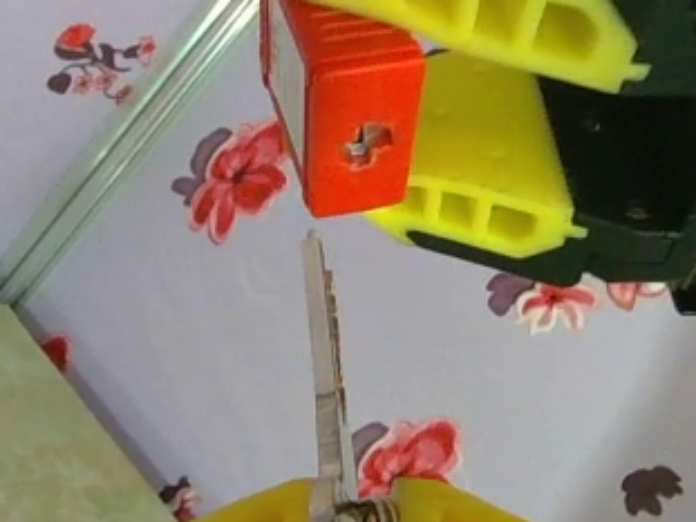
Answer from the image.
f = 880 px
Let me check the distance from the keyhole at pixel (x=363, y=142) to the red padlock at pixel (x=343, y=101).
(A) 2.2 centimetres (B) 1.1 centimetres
B

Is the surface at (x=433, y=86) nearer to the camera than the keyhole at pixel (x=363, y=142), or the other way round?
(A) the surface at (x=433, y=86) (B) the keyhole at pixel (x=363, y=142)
B

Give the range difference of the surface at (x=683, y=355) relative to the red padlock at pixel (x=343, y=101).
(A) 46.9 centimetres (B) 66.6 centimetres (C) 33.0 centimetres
A

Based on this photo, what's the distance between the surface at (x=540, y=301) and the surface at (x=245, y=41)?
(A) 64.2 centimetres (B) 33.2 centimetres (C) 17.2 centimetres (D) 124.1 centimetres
B

